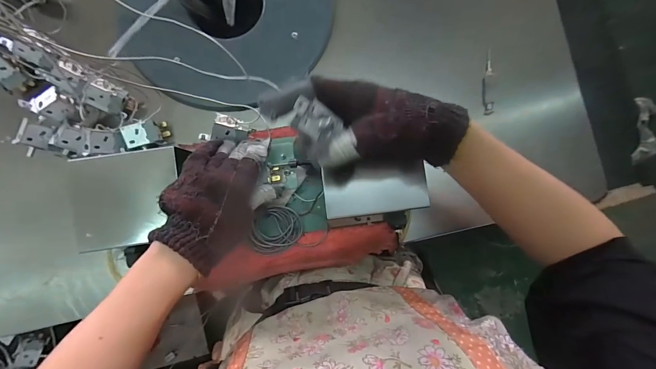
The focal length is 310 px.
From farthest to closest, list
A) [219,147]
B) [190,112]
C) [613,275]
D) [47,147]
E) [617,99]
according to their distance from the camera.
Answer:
[617,99], [190,112], [47,147], [219,147], [613,275]

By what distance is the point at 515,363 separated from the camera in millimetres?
230

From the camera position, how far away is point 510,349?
0.242 metres

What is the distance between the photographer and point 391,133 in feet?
0.849

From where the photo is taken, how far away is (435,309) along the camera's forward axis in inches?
11.73

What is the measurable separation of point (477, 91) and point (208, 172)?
405 mm

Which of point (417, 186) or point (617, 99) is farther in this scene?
point (617, 99)

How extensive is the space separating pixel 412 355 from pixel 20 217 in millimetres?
671

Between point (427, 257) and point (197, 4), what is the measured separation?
4.306 ft

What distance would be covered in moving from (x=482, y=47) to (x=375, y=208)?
32.3 centimetres

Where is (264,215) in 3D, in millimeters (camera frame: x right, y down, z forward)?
(-91, 44, 448)

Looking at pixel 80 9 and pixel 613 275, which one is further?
pixel 80 9

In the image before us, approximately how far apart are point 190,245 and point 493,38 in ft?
1.637

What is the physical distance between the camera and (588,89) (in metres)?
0.768

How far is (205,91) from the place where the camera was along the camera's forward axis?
1.663ft

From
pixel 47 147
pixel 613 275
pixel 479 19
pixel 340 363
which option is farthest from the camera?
pixel 479 19

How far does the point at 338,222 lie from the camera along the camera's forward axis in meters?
0.454

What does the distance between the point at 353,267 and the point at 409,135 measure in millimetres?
216

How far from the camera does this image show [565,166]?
478 millimetres

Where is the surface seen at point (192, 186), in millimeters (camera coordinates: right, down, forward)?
(-140, 2, 321)

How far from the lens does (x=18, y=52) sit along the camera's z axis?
0.422m

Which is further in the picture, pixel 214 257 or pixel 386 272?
pixel 386 272

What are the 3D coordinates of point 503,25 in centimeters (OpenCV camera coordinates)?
(25.9, -23.6, 46.0)
